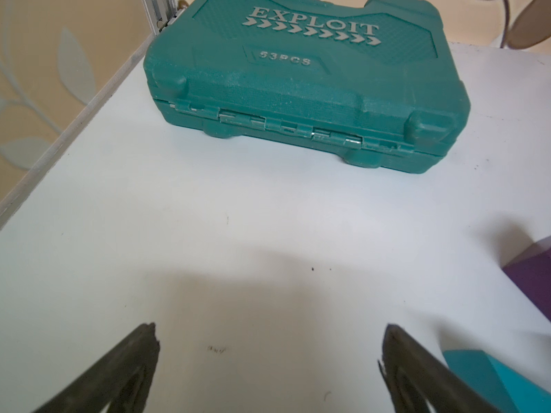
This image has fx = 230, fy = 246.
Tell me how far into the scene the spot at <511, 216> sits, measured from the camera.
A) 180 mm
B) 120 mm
A) 180 mm
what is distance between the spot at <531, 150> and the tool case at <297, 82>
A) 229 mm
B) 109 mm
A) 229 mm
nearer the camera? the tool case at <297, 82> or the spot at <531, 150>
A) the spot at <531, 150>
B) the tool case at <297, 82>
B) the tool case at <297, 82>
